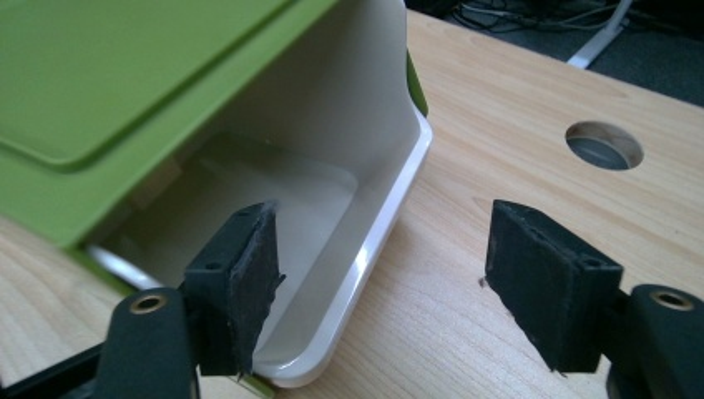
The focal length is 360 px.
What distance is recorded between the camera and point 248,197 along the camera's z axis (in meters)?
0.227

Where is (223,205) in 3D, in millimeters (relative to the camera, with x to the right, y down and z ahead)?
(-80, 4, 225)

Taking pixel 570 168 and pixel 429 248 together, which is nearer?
pixel 429 248

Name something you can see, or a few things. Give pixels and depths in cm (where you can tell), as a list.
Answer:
- green shell (125,92)
- white inner tray (377,167): 21.5 cm

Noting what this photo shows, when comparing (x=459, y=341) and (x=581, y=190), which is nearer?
(x=459, y=341)

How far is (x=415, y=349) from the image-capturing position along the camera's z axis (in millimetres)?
174

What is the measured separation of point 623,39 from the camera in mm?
1545

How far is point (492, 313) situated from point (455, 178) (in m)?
0.090

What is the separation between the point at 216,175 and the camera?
9.39 inches

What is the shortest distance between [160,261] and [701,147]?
1.196 feet

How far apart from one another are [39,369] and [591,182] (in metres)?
0.326

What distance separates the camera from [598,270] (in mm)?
66

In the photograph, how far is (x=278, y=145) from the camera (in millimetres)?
250

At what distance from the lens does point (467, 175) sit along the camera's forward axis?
9.44 inches

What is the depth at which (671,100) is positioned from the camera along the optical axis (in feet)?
0.930

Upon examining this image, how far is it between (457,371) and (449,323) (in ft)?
0.074

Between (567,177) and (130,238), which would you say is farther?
(567,177)

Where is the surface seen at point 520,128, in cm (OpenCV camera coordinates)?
(12.5, -5.2, 26.6)
